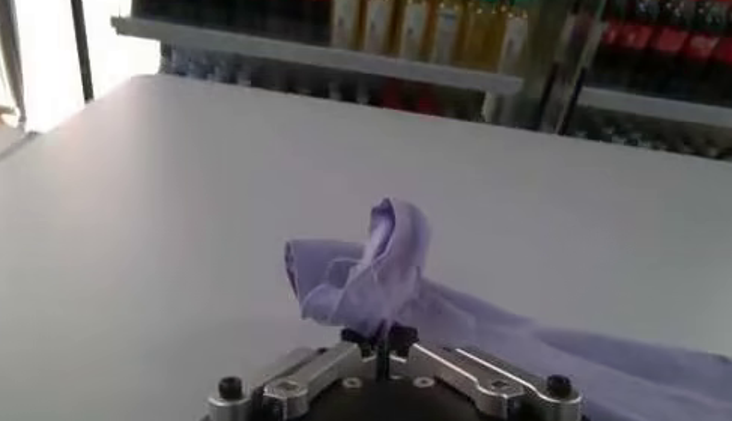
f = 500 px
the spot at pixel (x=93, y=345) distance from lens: 24.4 cm
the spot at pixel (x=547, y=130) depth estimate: 101.8 cm
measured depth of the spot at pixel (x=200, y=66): 123.5 cm
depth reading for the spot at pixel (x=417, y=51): 106.6 cm
